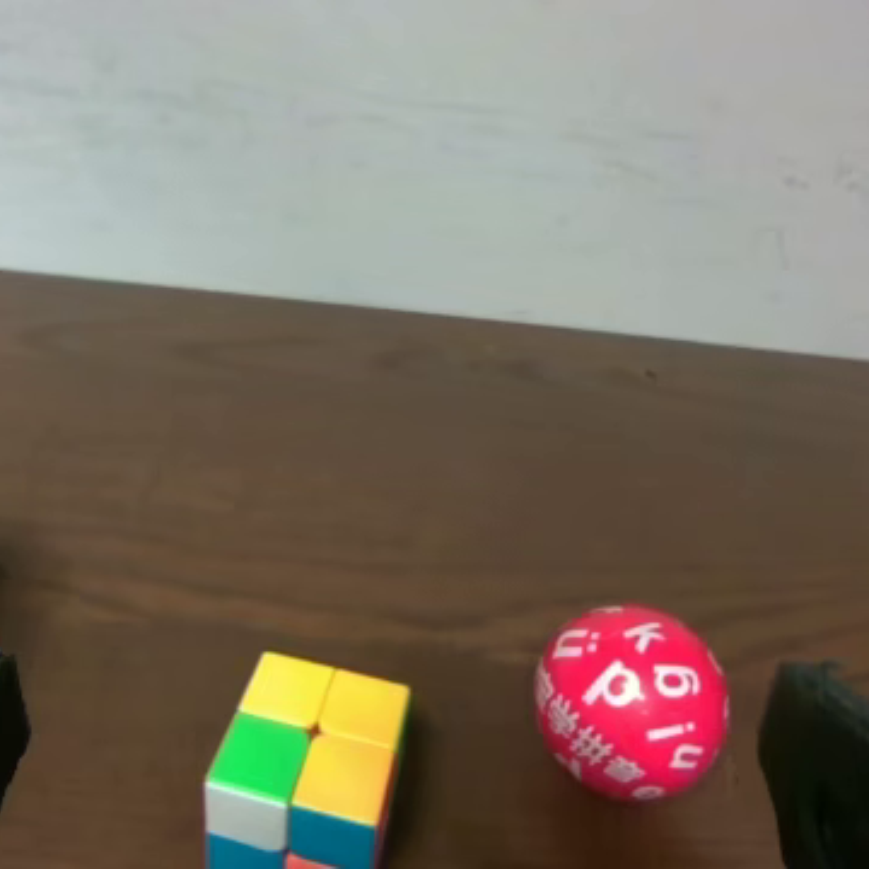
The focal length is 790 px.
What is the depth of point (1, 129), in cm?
55.7
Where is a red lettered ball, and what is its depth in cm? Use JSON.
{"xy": [633, 703], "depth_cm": 24.1}
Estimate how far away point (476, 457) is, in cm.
44.8
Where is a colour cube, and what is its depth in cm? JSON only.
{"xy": [305, 768], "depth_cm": 21.6}
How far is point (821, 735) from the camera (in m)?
0.082
